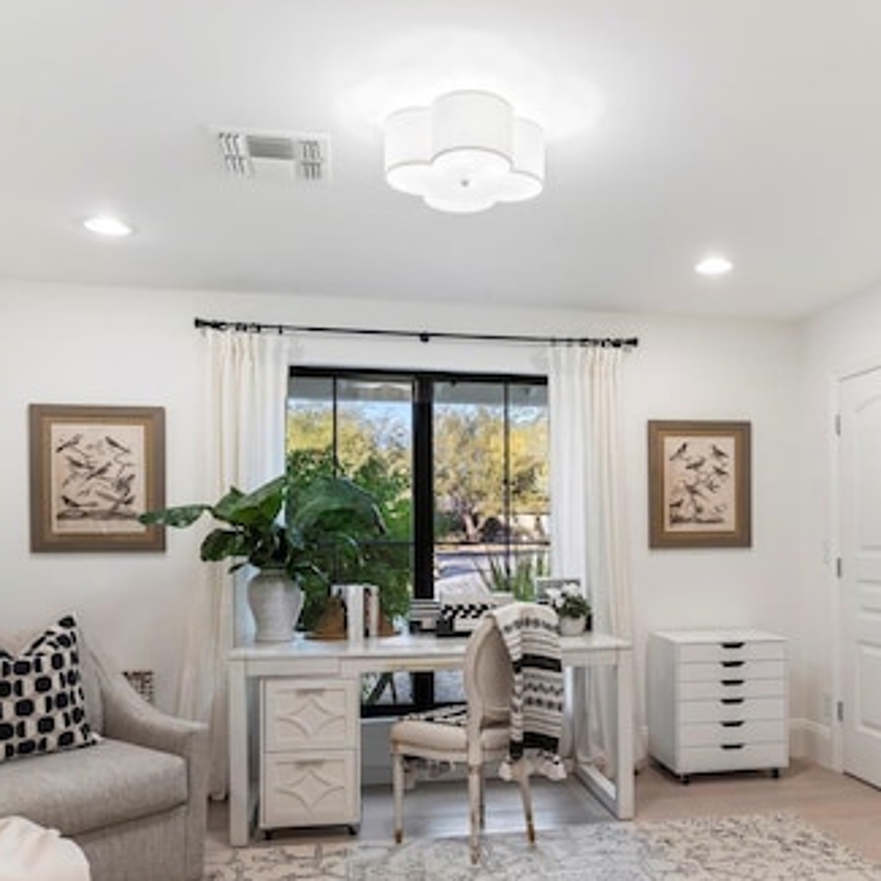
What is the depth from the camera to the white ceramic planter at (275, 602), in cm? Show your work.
Opposite edges: (275, 570), (275, 643)
Real size parallel to the image plane ≈ 34.3 cm
Size in the image = 643 − 570 = 73 px
Focal length ≈ 850 px
Depth = focal length × real size / size in the image = 850 × 34.3 / 73 = 399.4 cm
